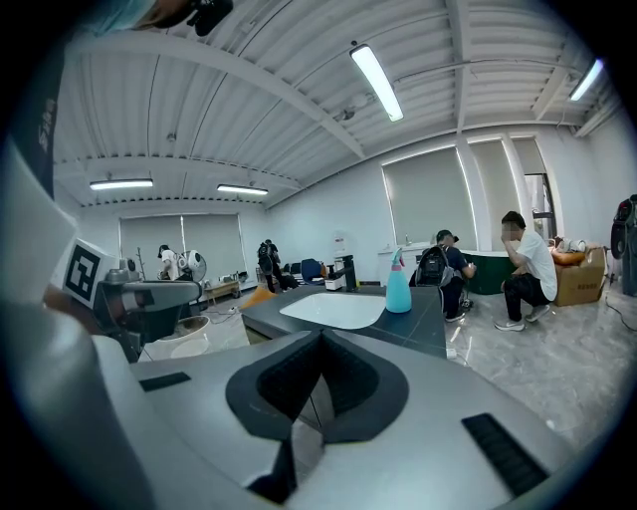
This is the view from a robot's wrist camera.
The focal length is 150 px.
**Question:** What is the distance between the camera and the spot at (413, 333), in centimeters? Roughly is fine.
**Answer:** Somewhere near 33 cm.

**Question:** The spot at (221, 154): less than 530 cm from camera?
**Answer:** Yes.

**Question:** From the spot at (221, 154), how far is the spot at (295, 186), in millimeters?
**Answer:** They're about 2011 mm apart.

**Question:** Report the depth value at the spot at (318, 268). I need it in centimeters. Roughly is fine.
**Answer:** 301 cm from the camera.

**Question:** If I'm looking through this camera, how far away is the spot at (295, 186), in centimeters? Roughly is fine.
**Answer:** Depth: 380 cm.

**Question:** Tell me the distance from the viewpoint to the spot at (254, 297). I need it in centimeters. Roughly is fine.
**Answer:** The camera is 207 cm from the spot at (254, 297).

